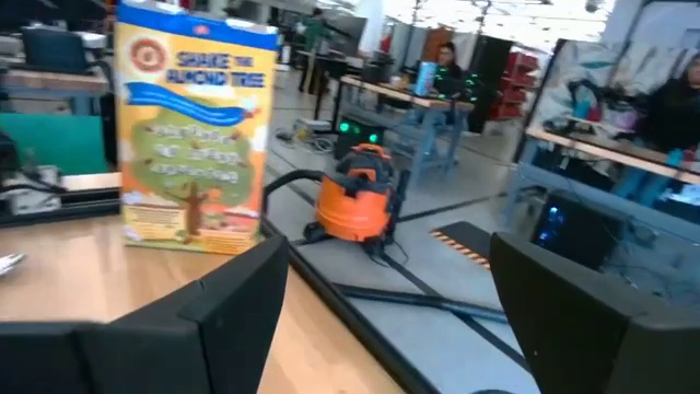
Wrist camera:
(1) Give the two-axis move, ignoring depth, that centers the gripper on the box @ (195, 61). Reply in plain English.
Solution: Shift 206 mm to the left and 53 mm up.
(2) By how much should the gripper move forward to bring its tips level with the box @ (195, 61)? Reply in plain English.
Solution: About 386 mm, forward only.
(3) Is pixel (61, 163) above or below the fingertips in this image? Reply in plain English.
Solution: Pixel (61, 163) appears above the fingertips in the image.
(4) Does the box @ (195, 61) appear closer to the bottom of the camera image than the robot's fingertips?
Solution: No.
